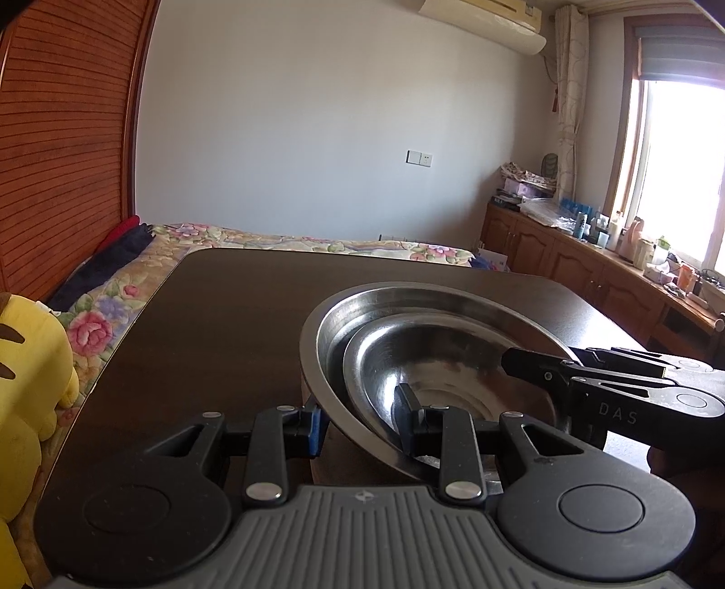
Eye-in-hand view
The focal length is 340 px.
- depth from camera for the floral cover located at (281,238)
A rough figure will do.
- roughly 1.38 m
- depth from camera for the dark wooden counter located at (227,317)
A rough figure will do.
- roughly 0.31 m
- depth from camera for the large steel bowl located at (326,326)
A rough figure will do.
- roughly 0.18 m
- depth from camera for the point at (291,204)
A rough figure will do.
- roughly 2.02 m
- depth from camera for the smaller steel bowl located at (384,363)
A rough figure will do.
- roughly 0.20 m
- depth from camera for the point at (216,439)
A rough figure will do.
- roughly 0.08 m
